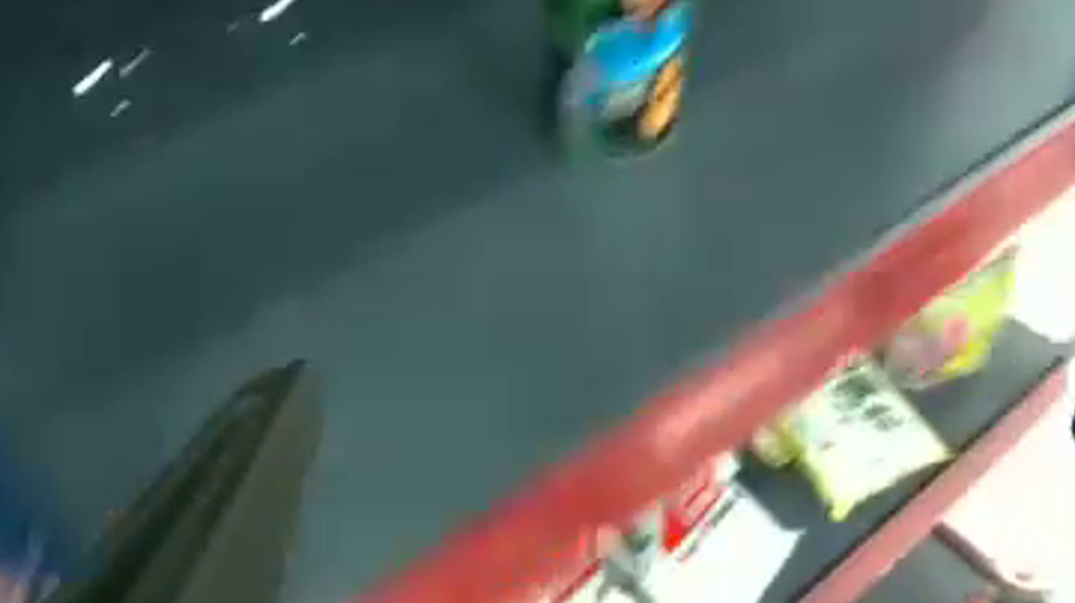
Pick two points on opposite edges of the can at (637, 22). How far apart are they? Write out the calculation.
Real span ≈ 6.5 cm
Opposite edges: (550, 22), (691, 22)
Span in the image = 691 - 550 = 141 px
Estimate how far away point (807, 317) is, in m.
0.427
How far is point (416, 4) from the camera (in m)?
0.556
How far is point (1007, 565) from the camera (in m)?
1.293
